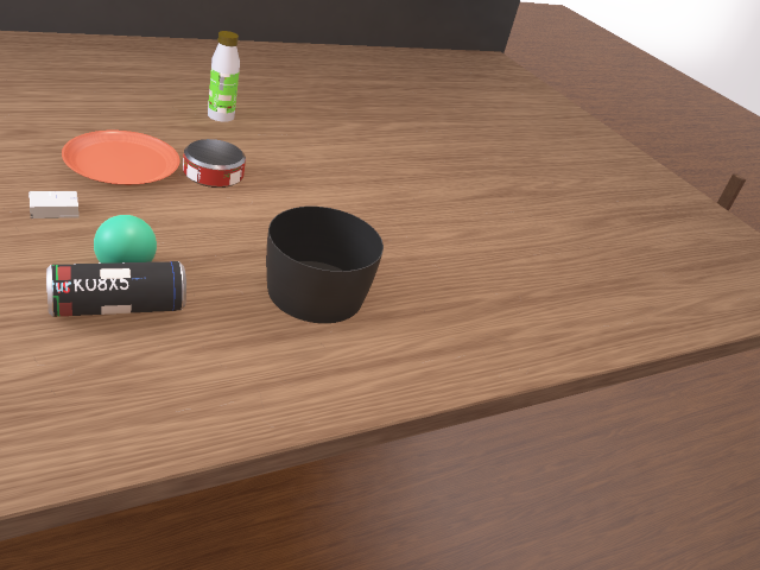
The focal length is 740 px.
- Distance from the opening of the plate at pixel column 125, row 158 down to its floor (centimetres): 0.9 centimetres
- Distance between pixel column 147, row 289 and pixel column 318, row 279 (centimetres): 17.6 centimetres
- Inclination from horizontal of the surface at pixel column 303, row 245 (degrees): 82 deg
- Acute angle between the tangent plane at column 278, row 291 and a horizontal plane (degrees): 81 deg
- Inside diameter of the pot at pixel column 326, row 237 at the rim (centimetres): 12.9 centimetres
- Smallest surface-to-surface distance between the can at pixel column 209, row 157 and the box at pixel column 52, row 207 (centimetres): 15.7 centimetres
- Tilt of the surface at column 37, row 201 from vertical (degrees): 87 deg
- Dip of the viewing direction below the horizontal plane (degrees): 35 deg
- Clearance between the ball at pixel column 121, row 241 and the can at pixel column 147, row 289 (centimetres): 1.0 centimetres
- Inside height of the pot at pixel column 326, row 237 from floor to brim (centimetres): 7.5 centimetres
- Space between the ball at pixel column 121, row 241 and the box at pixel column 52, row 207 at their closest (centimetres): 8.4 centimetres
